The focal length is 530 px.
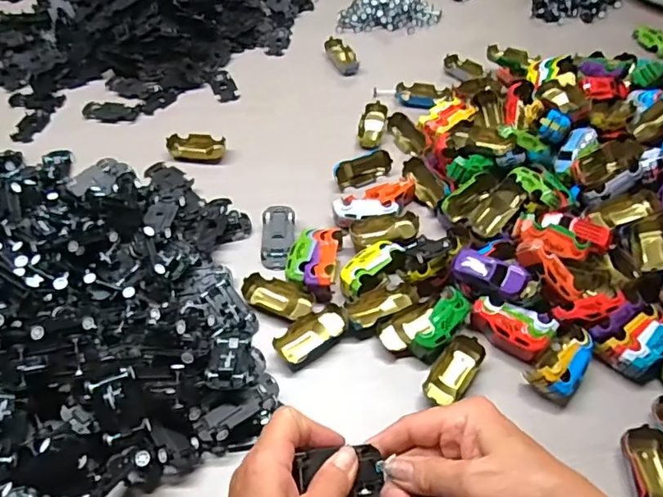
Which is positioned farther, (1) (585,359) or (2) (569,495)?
(1) (585,359)

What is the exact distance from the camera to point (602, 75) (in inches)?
24.22

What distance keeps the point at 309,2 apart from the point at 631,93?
1.528ft

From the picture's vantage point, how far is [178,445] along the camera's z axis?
0.374m

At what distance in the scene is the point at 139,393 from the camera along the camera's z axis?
0.364m

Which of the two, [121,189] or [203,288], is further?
[121,189]

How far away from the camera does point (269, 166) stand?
0.576 metres

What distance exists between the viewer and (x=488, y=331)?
44.3cm

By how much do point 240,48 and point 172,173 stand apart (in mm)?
254

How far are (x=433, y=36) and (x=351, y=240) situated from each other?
408mm

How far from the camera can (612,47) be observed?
0.730 metres

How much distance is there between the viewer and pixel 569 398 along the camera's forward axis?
41.1 cm

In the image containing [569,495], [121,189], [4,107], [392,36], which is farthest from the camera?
[392,36]

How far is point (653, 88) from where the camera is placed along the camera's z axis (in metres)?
0.593

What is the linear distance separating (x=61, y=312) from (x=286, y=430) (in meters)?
0.197

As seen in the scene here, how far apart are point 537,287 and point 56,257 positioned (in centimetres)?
39.2

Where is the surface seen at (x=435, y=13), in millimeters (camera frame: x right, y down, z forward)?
(152, -345, 786)

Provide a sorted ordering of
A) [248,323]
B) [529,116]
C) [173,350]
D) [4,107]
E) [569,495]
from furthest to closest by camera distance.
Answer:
[4,107] → [529,116] → [248,323] → [173,350] → [569,495]

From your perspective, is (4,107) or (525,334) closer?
(525,334)

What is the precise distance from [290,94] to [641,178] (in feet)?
1.305

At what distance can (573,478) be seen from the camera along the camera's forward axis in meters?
0.288

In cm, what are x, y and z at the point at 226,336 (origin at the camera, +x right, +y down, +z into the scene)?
(-8.4, 7.1, 42.6)

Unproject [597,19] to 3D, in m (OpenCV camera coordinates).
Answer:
(0.386, -0.333, 0.781)
